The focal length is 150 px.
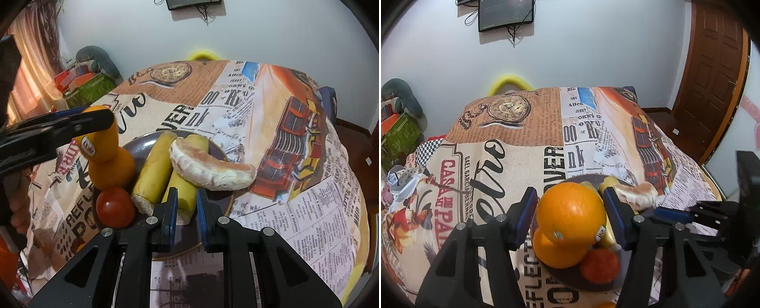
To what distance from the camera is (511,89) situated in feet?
3.318

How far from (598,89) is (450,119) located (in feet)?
4.153

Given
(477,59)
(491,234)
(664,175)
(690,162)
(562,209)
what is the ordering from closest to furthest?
1. (491,234)
2. (562,209)
3. (664,175)
4. (690,162)
5. (477,59)

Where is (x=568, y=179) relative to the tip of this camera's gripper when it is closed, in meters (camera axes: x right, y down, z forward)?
(-0.004, 0.010, 0.115)

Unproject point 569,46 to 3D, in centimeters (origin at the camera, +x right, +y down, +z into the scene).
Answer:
(-0.9, -84.1, 94.0)

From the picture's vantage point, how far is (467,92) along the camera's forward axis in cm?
88.8

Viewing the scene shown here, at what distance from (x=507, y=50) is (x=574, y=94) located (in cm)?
81.8

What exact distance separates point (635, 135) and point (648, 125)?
0.103 m

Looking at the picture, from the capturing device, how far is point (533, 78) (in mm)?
1039

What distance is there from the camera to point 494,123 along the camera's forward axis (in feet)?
1.074

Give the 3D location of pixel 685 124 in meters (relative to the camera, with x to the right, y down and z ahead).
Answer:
(1.595, -0.395, 1.549)

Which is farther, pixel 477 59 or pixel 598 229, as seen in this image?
pixel 477 59

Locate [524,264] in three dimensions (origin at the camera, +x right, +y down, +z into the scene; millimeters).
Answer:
(-63, 152, 147)

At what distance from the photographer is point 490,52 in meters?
0.766

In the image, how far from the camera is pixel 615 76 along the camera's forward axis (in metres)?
1.243

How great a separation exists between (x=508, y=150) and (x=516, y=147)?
0.061 ft

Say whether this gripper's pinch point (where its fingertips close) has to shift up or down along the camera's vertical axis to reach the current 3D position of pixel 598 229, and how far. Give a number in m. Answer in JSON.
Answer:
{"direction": "down", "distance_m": 0.023}

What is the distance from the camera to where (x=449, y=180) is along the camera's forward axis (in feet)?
0.724

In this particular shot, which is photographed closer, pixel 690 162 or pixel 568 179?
pixel 568 179

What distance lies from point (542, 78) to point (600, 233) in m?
1.203

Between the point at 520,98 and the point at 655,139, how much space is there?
42.7cm

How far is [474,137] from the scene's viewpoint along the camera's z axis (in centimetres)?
29.8

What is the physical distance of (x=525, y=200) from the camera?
0.096 m

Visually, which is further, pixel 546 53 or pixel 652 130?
pixel 546 53

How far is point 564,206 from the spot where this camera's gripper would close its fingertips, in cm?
3.4

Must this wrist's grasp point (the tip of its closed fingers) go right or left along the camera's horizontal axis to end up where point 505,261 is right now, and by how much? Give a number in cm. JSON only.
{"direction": "left", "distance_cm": 2.8}

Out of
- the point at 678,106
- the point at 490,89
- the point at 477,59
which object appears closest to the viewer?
the point at 477,59
